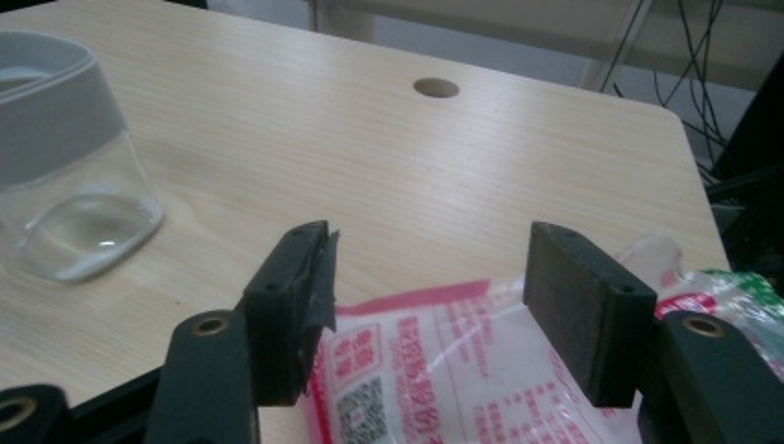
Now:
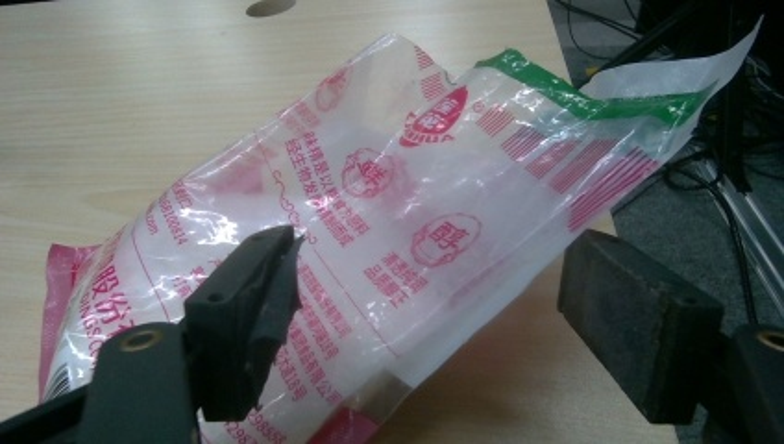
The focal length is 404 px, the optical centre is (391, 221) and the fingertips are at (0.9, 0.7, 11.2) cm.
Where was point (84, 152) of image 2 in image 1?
[275, 186]
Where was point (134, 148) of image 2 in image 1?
[321, 198]
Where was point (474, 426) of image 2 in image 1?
out of view
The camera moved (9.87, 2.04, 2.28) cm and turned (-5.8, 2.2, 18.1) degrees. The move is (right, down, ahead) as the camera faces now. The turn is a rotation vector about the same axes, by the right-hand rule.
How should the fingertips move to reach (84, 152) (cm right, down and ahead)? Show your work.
In image 1: (275, 186)
Lens distortion: small
Without the rotation = (275, 186) rotated by (5.8, -2.2, -18.1) degrees = (245, 186)
Shift in x = 245 - 84 = 161 px
Pixels from centre = 245 - 391 = -146 px
Depth = (focal length * move right - pixels from centre * move ahead) / shift = (404 * 9.87 - (-146) * 2.28) / 161 = (3987.48 - (-332.88)) / 161 = 4320.36 / 161 = 26.8 cm
Right of the camera: about -20.6 cm
Down from the camera: about -4.6 cm
Offset = (right, down, depth) - fingertips = (-20.6, -4.6, 26.8) - (0.9, 0.7, 11.2) = (-21.5, -5.3, 15.6) cm
Is that point where the fingertips would close? no
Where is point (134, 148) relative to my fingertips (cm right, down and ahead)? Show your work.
In image 1: (321, 198)
Lens distortion: small
Without the rotation = (321, 198) rotated by (5.8, -2.2, -18.1) degrees = (294, 183)
Shift in x = 294 - 134 = 160 px
Pixels from centre = 294 - 391 = -97 px
Depth = (focal length * move right - pixels from centre * move ahead) / shift = (404 * 9.87 - (-97) * 2.28) / 160 = (3987.48 - (-221.16)) / 160 = 4208.64 / 160 = 26.3 cm
Right of the camera: about -16.9 cm
Down from the camera: about -4.8 cm
Offset = (right, down, depth) - fingertips = (-16.9, -4.8, 26.3) - (0.9, 0.7, 11.2) = (-17.8, -5.5, 15.1) cm
Is that point where the fingertips would close? no
